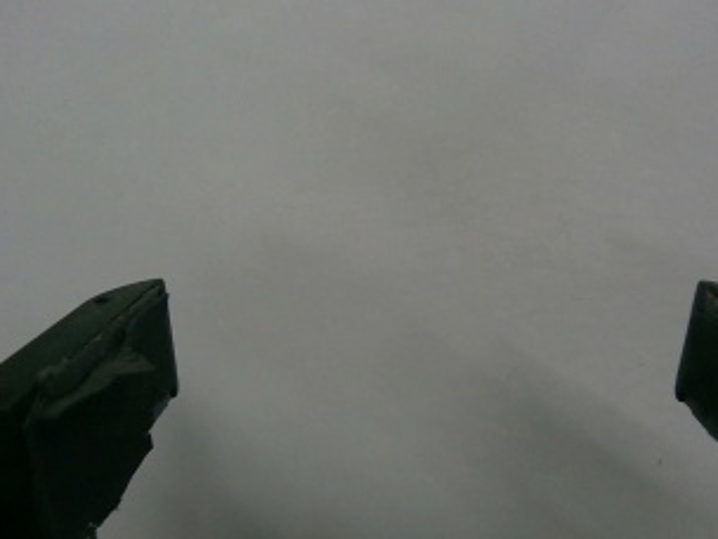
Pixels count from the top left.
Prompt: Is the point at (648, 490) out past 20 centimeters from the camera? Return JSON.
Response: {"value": false}

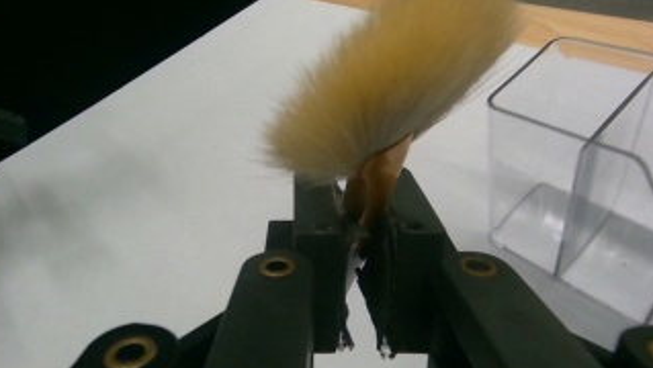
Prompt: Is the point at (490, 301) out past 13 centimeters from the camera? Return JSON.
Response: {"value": false}

